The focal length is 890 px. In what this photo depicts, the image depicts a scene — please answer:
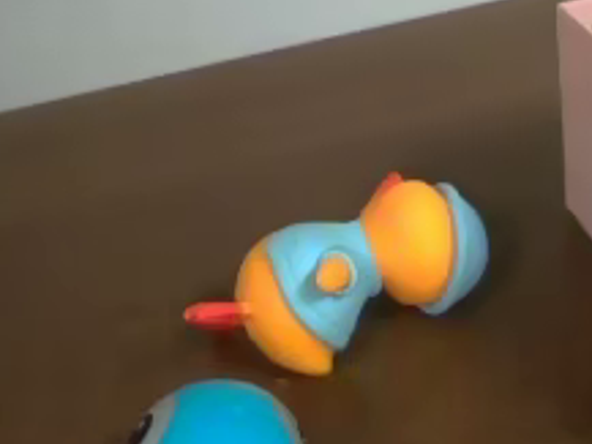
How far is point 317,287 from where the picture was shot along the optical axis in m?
0.330

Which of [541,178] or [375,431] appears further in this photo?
[541,178]

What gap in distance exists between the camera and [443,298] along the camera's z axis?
0.351 m

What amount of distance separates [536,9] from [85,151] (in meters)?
0.316

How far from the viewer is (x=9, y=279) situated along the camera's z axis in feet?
1.503

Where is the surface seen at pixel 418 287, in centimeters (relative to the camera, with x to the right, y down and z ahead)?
(4.9, 2.5, 34.8)

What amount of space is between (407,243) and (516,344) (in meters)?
0.058

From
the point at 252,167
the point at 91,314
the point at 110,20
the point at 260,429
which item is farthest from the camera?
the point at 110,20

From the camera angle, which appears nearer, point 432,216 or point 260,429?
point 260,429

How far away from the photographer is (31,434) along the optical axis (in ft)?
1.196

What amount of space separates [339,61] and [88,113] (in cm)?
17.2

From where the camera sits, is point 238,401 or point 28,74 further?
point 28,74

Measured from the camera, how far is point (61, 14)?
0.595 m

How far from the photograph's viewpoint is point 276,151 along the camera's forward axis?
1.675 ft

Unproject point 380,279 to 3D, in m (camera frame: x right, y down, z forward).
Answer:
(0.034, 0.022, 0.352)

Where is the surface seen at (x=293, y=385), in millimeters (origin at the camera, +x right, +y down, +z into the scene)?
(0, 63, 355)

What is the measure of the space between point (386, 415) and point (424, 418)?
1.4cm

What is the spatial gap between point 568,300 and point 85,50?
1.269 ft

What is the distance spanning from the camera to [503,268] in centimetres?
38.7

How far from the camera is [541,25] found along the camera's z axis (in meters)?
0.575

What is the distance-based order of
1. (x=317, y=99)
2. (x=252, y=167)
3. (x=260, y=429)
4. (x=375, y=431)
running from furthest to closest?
(x=317, y=99), (x=252, y=167), (x=375, y=431), (x=260, y=429)

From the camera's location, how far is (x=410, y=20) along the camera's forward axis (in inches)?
24.60

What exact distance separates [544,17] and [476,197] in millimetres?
216
